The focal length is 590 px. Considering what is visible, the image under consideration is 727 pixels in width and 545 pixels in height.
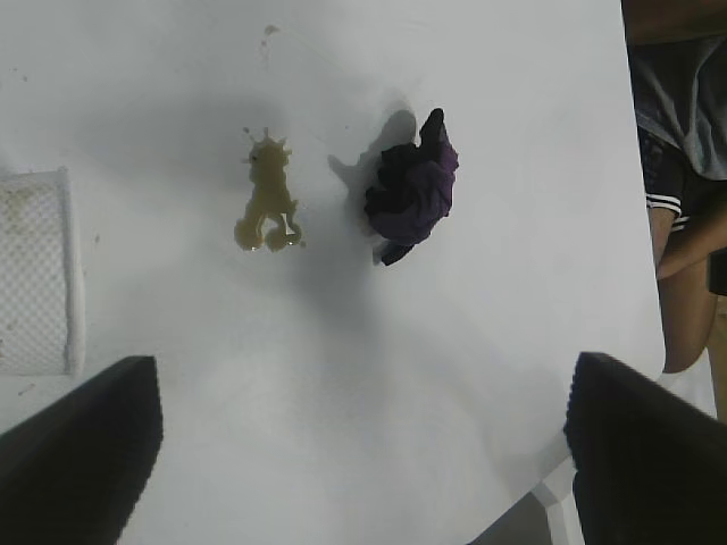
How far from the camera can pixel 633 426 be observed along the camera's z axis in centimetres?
10.0

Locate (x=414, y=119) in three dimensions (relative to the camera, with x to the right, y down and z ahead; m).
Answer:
(0.030, -0.096, 0.407)

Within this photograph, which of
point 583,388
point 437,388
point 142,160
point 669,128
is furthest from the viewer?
point 669,128

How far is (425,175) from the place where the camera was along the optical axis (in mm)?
353

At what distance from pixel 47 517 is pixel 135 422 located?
0.092 ft

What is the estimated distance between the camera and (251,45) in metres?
0.331

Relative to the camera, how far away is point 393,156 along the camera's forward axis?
1.240ft

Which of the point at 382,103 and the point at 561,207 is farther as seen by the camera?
the point at 561,207

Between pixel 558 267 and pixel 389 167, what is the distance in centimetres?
22.7

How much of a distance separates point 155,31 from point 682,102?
0.795m

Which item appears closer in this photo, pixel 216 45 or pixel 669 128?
pixel 216 45

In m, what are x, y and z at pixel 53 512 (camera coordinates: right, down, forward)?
(-0.045, 0.036, 0.084)

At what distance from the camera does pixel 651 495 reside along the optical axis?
0.095m

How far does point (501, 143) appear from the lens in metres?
0.465

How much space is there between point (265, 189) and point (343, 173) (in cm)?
5.7

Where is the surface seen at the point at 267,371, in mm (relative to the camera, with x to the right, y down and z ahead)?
(-61, 68, 348)

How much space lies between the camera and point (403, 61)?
39.8 cm

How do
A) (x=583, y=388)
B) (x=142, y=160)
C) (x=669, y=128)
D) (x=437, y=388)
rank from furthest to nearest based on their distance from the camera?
1. (x=669, y=128)
2. (x=437, y=388)
3. (x=142, y=160)
4. (x=583, y=388)

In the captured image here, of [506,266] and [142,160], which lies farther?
[506,266]

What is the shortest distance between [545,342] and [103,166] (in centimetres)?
38.8

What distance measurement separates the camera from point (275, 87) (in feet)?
1.121

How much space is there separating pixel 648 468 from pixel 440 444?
1.187 ft

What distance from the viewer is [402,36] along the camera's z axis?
39.5 centimetres
